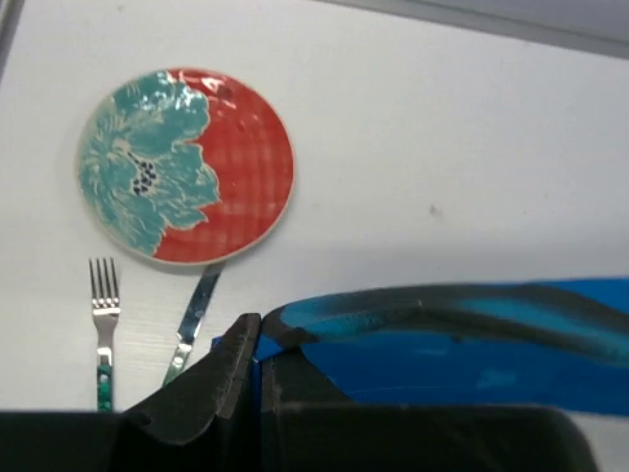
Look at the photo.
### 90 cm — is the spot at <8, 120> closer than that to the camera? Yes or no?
Yes.

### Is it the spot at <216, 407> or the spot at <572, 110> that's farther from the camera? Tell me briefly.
The spot at <572, 110>, by depth.

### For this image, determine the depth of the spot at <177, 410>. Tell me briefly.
7.6 cm, roughly.

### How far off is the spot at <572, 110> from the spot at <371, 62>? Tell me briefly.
Roughly 25.9 cm in a straight line.

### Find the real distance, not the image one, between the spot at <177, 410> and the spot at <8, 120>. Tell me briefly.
About 54.4 cm apart.

